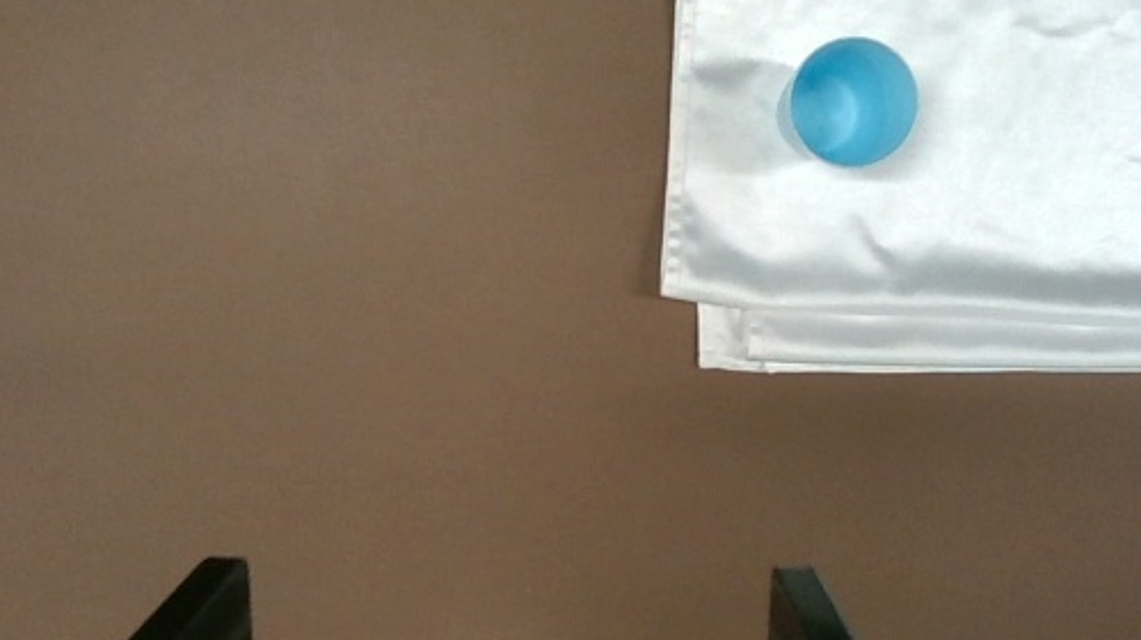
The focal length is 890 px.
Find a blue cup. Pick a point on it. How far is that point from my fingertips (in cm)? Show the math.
Where the fingertips would meet: at (511, 607), depth ≈ 16.4 cm
Blue cup: at (851, 97), depth ≈ 53.6 cm
Ahead = object depth - fingertip depth = 53.6 - 16.4 = 37.2 cm
Right of the fingertips ≈ 18.3 cm
Down from the fingertips ≈ -16.9 cm
Straight-line distance = √(ahead² + right² + down²) = √(37.2² + 18.3² + (-16.9)²) = 44.8 cm
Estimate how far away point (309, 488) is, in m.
0.63
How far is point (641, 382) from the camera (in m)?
0.62
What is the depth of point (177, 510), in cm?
63.4
